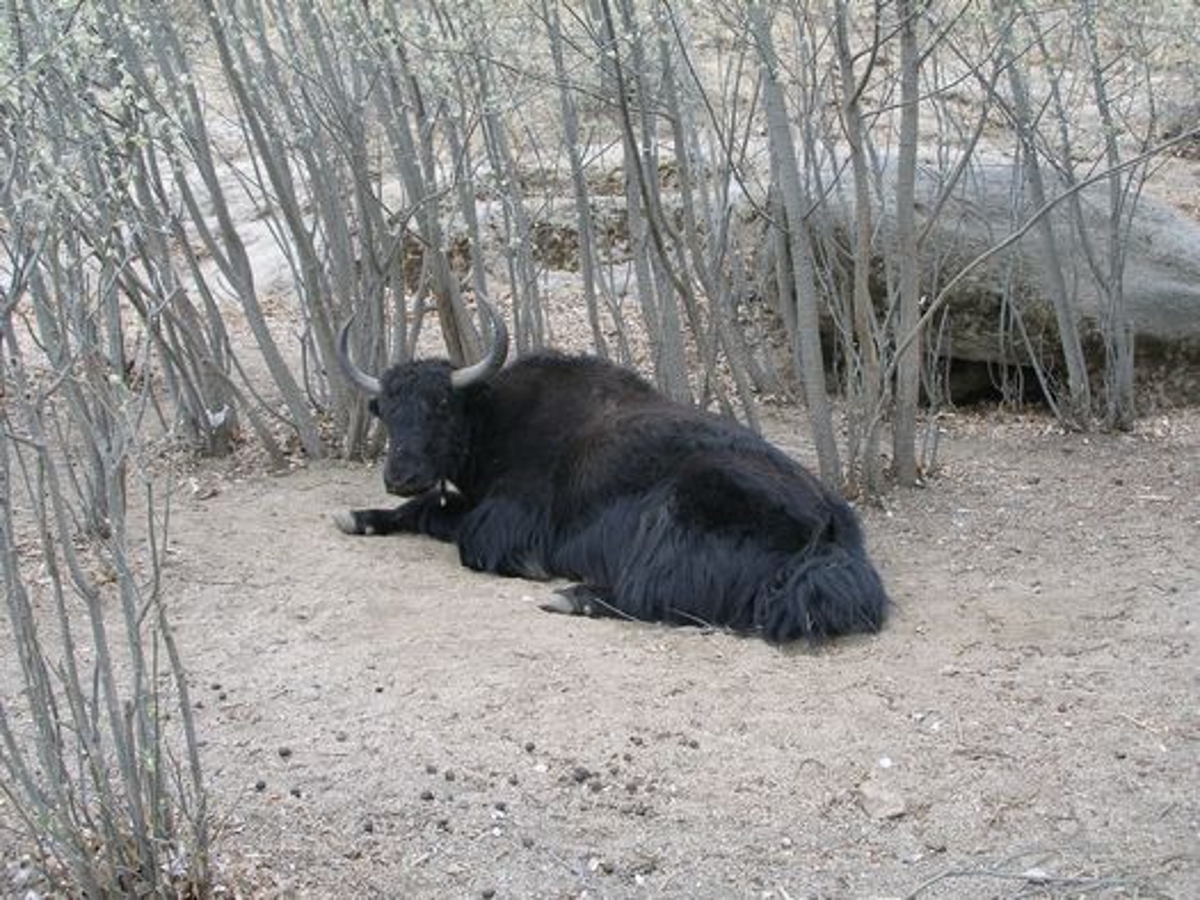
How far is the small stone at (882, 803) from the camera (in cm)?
478.9
